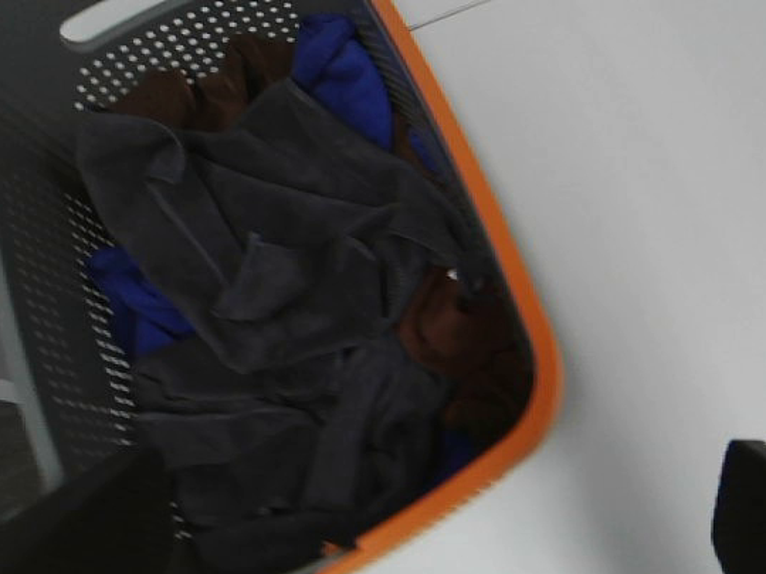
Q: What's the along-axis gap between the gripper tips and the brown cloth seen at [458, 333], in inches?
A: 10.5 inches
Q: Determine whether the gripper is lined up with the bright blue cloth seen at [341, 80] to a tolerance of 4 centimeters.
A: no
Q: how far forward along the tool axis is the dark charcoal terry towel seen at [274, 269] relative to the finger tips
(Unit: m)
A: 0.296 meters
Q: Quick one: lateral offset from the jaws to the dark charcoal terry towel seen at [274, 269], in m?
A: left 0.096 meters
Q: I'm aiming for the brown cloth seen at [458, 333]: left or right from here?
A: right
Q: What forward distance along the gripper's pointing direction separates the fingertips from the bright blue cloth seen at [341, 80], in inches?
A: 16.0 inches
